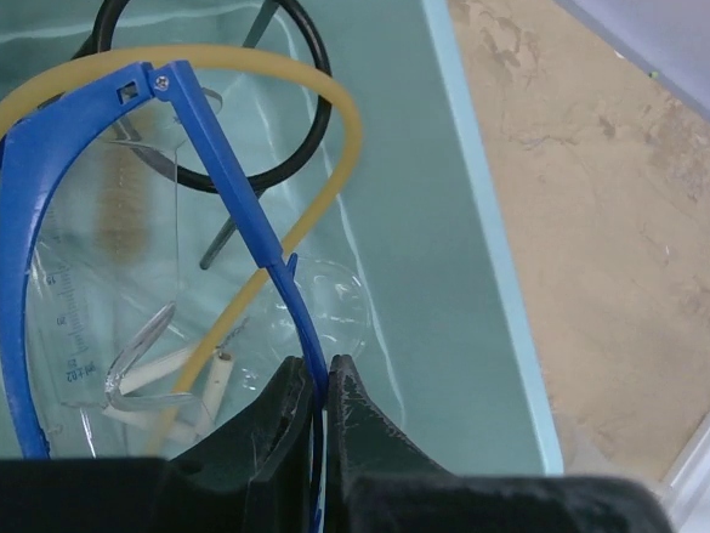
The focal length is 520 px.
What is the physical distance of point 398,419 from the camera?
1.015 ft

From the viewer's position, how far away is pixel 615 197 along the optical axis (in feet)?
1.519

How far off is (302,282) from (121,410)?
0.404 ft

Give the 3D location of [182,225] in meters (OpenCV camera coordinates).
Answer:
(-0.097, -0.023, 0.291)

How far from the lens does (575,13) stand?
1.449 feet

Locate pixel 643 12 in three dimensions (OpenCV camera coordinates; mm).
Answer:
(246, -216, 447)

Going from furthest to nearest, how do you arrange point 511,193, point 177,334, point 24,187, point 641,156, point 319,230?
point 641,156 → point 511,193 → point 319,230 → point 177,334 → point 24,187

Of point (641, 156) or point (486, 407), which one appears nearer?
point (486, 407)

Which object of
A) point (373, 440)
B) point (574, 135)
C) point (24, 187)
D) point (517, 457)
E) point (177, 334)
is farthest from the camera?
point (574, 135)

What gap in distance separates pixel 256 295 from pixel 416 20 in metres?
0.173

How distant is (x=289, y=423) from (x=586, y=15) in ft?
1.565

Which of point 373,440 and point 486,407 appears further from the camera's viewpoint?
point 486,407

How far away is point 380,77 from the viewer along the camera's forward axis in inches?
8.93

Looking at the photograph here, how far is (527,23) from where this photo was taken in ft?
1.360

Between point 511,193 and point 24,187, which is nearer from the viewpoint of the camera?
point 24,187

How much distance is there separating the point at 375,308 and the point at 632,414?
31.8 centimetres

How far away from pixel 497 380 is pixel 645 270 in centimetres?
32.8

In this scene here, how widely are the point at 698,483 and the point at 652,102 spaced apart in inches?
14.41

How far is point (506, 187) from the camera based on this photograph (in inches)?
15.91

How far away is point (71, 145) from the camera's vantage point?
0.110 m

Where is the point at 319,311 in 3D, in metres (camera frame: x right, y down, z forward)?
(-0.022, 0.028, 0.321)

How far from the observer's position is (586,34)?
1.462 ft

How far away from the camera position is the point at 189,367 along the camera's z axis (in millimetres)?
266
